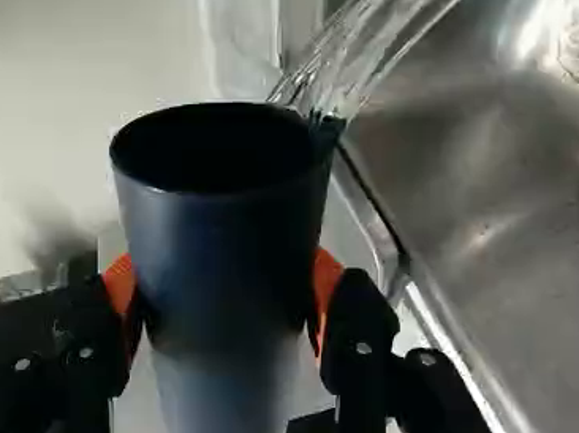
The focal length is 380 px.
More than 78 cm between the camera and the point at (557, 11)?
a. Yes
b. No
b
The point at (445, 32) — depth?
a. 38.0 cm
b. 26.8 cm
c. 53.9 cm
a
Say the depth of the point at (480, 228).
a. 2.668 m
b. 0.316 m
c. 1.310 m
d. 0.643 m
b
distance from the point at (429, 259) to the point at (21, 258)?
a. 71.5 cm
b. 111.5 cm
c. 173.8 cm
a
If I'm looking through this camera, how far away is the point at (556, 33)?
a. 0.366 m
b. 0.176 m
a
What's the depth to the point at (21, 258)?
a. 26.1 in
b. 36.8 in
a
